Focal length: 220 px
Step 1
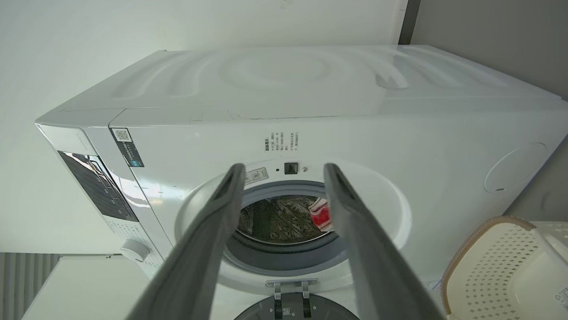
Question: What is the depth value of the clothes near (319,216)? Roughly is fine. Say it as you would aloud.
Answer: Six hundred twenty-nine millimetres

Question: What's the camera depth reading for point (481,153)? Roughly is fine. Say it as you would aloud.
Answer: Three hundred forty-seven millimetres

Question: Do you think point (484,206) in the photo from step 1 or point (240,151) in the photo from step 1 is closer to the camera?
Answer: Point (240,151) in the photo from step 1

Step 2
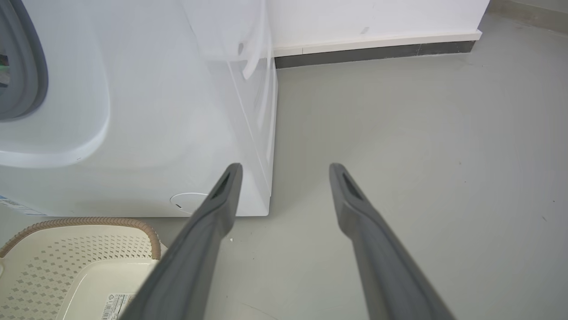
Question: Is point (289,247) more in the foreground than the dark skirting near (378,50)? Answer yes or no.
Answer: Yes

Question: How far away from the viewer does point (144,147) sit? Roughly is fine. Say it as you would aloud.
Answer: Two hundred seventy millimetres

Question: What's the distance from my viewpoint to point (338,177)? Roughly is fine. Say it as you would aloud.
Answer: One hundred millimetres

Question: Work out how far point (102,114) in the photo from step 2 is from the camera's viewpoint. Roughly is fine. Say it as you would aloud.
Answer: Two hundred fifty millimetres

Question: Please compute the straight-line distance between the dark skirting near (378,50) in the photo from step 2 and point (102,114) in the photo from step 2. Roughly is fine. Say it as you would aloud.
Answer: Eight hundred eight millimetres

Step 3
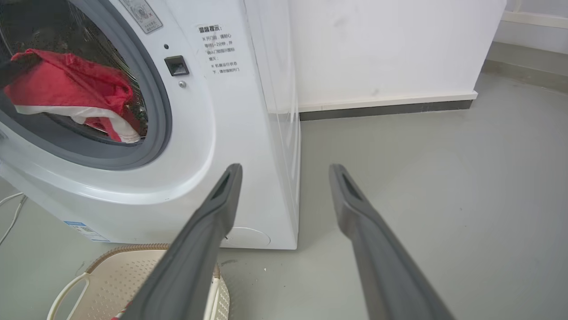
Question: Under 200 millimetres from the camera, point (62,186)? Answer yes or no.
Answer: No

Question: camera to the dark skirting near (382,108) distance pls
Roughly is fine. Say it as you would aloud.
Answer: Nine hundred one millimetres

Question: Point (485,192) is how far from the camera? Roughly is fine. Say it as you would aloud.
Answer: Six hundred four millimetres

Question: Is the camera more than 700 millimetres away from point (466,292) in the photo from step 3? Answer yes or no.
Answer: No

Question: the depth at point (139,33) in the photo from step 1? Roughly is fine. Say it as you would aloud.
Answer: Seven hundred twenty-one millimetres

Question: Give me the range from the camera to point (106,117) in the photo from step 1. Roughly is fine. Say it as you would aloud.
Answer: Three hundred one millimetres

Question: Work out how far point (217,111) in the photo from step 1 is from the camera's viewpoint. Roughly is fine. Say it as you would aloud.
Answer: Three hundred thirteen millimetres

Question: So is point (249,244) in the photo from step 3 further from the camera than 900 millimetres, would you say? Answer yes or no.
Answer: No

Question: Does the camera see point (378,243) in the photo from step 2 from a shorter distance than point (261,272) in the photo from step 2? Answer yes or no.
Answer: Yes

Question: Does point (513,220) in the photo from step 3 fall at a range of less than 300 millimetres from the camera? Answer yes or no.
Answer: No

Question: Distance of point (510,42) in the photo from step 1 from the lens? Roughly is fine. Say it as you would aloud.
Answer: Four hundred forty-three millimetres

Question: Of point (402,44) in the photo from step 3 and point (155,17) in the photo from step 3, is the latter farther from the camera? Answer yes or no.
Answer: No

